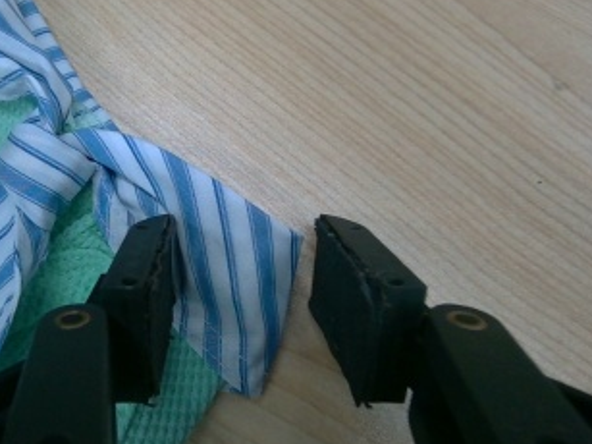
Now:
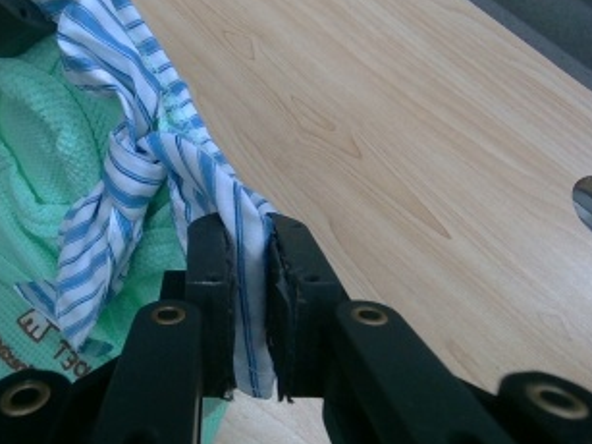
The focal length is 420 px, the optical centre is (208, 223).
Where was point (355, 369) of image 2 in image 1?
on the gripper
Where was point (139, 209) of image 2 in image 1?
moved
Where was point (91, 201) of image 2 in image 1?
moved
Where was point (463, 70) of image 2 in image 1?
out of view
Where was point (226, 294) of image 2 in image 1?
on the gripper
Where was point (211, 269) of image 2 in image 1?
on the gripper
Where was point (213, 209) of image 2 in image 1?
moved
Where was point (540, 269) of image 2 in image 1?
out of view
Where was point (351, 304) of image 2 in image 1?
on the gripper
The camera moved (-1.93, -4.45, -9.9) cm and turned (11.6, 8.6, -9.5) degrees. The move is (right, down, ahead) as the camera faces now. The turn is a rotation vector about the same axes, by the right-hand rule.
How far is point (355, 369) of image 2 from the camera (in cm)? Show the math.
Match in image 1: it moves with the camera, so can't triangulate
Estimated depth ≈ 6.3 cm
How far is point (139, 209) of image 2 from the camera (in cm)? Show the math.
Match in image 1: it moved, so can't triangulate
Estimated depth ≈ 10.4 cm
